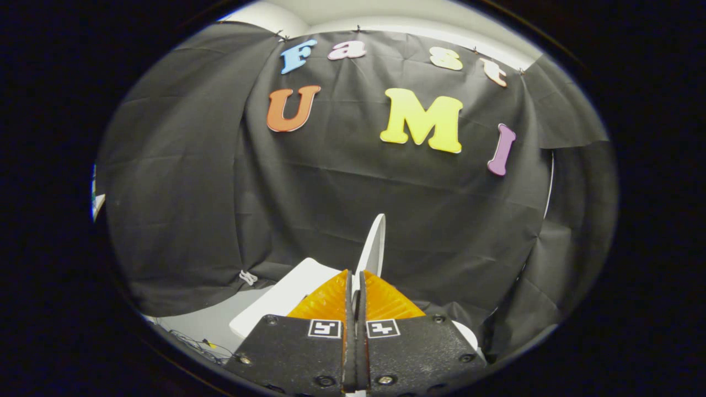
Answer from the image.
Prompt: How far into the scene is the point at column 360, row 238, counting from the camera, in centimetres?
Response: 94.9 centimetres.

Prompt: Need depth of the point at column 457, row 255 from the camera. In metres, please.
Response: 0.834 metres.

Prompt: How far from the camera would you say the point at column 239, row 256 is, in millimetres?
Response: 998 millimetres.

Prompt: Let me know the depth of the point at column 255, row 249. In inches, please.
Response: 42.2 inches.

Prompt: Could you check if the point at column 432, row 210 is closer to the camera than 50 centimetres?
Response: No.

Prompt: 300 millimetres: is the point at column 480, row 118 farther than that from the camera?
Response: Yes.

